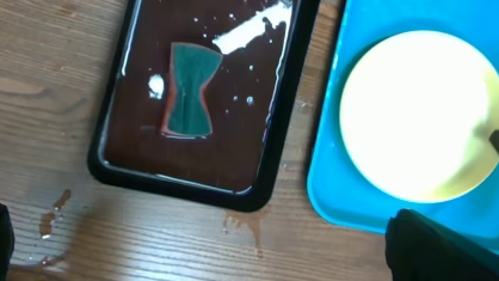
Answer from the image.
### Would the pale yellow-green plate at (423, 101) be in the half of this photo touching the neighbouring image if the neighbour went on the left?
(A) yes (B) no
(B) no

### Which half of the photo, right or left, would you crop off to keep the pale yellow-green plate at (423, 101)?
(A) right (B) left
(B) left

